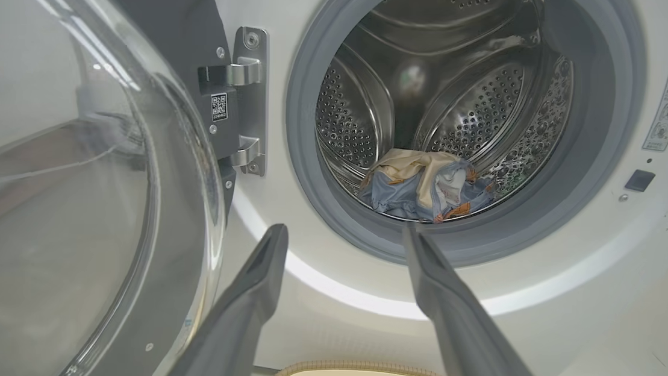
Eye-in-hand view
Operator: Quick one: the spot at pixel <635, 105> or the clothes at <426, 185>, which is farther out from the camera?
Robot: the clothes at <426, 185>
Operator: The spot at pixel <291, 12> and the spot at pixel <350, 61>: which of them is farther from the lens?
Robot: the spot at pixel <350, 61>
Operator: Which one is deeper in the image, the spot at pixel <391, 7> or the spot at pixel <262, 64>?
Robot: the spot at pixel <391, 7>
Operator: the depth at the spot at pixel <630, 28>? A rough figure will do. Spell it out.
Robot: nineteen centimetres
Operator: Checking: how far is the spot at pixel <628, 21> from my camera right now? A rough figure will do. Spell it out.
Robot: nineteen centimetres
